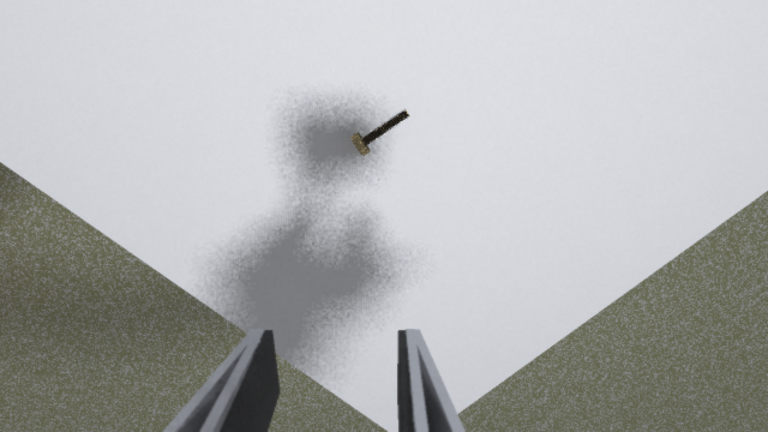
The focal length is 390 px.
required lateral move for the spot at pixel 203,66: Left.
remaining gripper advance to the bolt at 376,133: 25.1 cm.
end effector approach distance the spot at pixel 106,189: 25.7 cm.
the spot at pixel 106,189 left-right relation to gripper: Left.
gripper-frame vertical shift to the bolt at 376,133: Up by 1.0 cm.
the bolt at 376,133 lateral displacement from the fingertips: Right by 0.4 cm.
